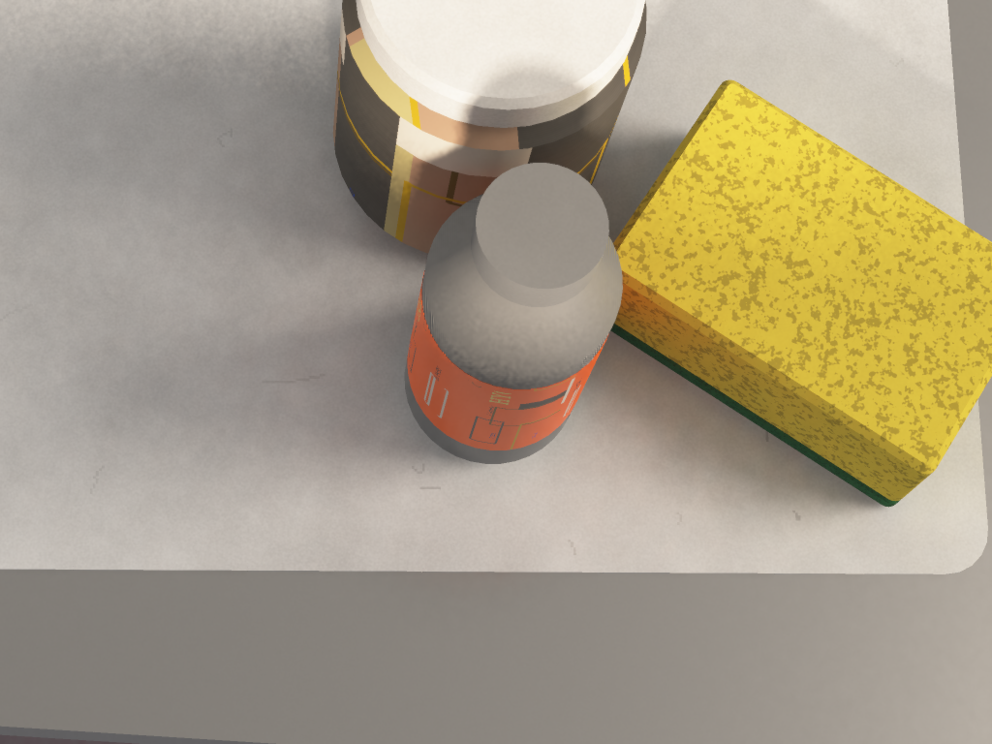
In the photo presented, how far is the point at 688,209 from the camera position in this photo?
0.599 m

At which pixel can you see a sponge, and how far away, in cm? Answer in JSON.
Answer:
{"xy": [810, 294], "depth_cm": 59.6}

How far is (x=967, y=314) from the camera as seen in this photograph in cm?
59.9

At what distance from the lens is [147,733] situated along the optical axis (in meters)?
0.587

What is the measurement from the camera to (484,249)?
0.502 m

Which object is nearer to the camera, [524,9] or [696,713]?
[524,9]

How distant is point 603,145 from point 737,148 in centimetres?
3.9

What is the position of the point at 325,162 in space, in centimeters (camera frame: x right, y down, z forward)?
(-4.8, -5.9, 63.7)

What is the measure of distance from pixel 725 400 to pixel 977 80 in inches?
5.04

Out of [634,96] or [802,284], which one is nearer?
[802,284]

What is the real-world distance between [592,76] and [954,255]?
0.126 meters

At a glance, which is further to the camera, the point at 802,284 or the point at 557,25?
the point at 802,284

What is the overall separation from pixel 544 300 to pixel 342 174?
13.6 cm

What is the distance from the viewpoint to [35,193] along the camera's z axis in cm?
62.6

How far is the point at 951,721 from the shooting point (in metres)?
0.609

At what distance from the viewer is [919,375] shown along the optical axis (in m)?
0.592

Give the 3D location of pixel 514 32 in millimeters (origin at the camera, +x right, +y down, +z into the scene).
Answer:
(4, -80, 536)

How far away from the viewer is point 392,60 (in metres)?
0.534
